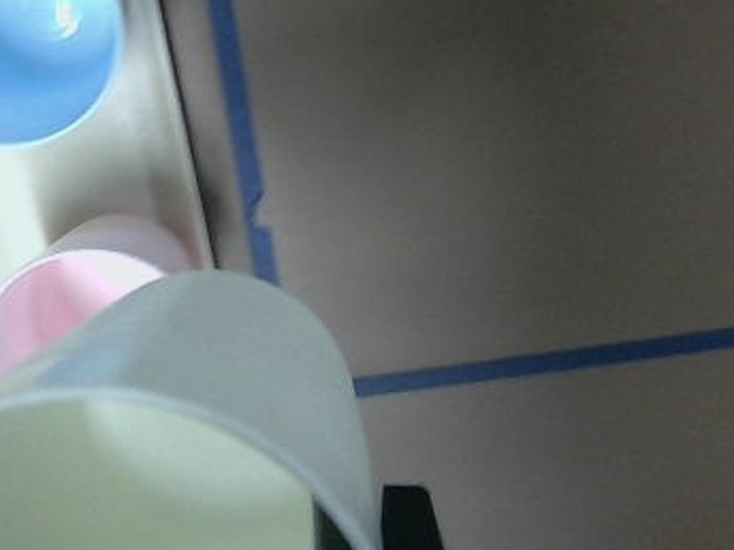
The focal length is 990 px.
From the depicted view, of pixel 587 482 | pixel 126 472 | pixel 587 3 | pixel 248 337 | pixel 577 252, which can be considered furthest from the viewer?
pixel 587 482

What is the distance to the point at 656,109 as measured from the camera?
0.41m

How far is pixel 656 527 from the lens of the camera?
475mm

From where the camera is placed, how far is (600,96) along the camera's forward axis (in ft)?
1.32

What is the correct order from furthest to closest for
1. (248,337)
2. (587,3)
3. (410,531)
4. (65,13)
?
(587,3)
(65,13)
(248,337)
(410,531)

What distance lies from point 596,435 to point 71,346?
0.34 meters

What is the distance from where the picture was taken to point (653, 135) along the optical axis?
41.2cm

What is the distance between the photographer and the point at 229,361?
0.495ft

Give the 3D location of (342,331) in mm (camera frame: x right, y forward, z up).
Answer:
(-11, 423, -24)

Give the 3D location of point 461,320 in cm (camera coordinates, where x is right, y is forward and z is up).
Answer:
(4.0, 42.9, -1.9)

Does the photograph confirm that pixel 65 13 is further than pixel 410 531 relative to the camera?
Yes

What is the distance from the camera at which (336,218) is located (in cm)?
40.6

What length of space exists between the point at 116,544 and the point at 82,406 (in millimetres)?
29

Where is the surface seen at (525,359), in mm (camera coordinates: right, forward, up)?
(68, 439, -36)

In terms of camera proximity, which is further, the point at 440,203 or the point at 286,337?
the point at 440,203

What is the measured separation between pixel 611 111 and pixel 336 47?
115mm

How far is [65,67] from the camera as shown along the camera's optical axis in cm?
35.8

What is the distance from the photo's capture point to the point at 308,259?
1.348ft

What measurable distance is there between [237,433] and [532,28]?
296 mm

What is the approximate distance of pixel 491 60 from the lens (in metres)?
0.39

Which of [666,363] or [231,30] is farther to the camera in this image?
[666,363]

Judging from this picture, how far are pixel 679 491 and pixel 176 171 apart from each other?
27.0cm

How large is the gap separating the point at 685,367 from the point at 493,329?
8.8cm
